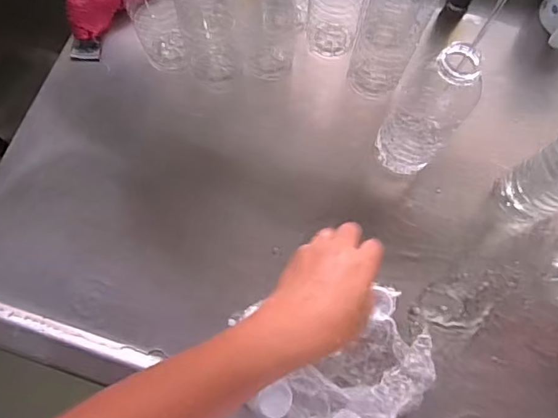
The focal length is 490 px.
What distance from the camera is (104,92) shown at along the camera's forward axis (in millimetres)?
561

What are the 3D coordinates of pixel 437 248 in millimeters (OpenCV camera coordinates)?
(168, 39, 536)

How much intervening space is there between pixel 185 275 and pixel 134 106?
0.20m

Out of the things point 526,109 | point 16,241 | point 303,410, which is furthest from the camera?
point 526,109

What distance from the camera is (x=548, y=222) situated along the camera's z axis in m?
0.53

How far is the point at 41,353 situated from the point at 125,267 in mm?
112

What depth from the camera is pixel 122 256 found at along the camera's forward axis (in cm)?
53.5

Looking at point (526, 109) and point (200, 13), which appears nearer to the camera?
point (200, 13)

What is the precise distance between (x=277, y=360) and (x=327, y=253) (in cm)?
9.6

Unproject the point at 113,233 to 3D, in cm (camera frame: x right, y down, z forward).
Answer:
(-17.9, 2.4, 53.8)

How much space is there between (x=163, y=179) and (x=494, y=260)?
0.37 metres

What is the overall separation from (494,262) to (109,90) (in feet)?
1.54

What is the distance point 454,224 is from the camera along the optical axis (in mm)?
543

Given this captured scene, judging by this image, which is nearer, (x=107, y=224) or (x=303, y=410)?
(x=303, y=410)

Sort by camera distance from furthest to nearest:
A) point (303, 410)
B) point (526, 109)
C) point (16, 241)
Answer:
point (526, 109) → point (16, 241) → point (303, 410)

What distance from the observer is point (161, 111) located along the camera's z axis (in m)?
0.55

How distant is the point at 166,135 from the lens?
1.808 ft

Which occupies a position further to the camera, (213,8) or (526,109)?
(526,109)

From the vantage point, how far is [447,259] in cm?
53.3

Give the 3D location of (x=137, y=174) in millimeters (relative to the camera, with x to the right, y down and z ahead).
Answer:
(-157, -41, 546)

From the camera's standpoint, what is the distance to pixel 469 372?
0.51 meters

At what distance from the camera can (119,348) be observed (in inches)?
19.98

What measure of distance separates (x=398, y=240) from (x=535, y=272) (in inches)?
5.56
